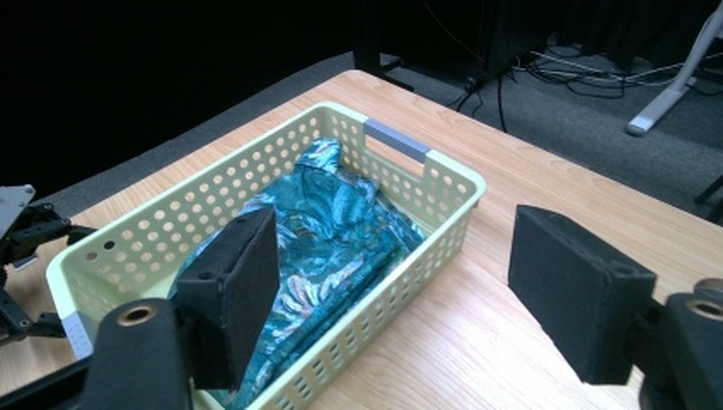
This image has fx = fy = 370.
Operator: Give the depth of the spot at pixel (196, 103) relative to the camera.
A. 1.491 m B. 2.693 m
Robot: A
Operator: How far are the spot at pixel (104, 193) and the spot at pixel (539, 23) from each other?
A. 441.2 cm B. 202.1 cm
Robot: B
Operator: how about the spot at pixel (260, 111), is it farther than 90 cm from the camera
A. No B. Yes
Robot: B
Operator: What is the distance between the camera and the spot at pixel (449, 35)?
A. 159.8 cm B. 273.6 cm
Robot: A
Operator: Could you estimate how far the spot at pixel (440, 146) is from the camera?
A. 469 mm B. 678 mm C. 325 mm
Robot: A
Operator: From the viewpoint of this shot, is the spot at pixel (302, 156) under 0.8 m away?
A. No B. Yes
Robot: B
